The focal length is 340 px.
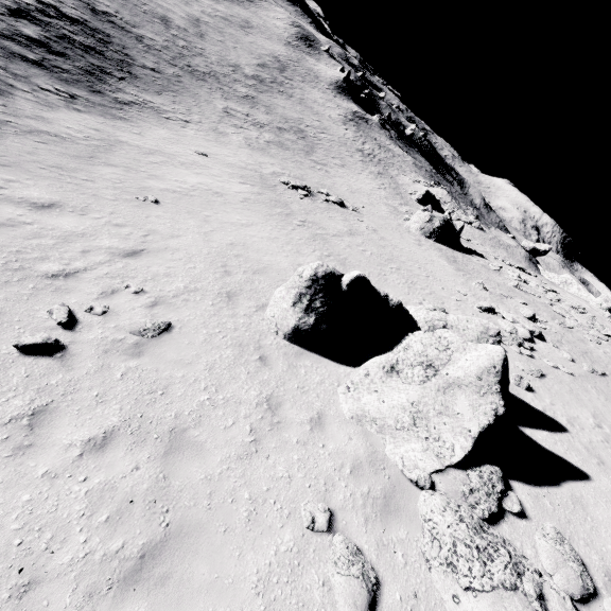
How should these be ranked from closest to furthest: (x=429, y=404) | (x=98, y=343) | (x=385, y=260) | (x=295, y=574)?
(x=295, y=574), (x=98, y=343), (x=429, y=404), (x=385, y=260)

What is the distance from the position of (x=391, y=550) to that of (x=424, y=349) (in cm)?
450

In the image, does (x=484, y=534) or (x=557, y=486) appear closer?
(x=484, y=534)

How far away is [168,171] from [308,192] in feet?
38.8

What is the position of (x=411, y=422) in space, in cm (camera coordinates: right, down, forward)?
(246, 271, 803)

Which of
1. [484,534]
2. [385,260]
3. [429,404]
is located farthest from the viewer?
[385,260]

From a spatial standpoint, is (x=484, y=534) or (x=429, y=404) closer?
(x=484, y=534)

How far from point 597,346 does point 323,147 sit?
43589mm

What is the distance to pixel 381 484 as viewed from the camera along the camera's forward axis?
691 centimetres

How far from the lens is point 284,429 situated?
7248 millimetres

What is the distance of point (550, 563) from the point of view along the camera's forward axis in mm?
6450

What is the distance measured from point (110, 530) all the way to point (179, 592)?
127 cm

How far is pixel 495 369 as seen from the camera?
26.3ft

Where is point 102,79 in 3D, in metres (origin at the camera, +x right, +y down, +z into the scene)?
(-15.12, -16.90, 24.55)

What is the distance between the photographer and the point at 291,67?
77.3m

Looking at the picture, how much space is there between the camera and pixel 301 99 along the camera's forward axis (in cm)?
6339

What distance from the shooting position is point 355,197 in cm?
3361

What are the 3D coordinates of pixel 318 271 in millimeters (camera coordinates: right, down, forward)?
(350, -941, 9016)

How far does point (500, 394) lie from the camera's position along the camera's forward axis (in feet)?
26.1

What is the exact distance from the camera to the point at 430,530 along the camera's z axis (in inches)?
245

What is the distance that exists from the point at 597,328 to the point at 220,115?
38.2 metres

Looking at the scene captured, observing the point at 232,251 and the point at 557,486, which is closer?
the point at 557,486

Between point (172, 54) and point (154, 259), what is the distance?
144 feet
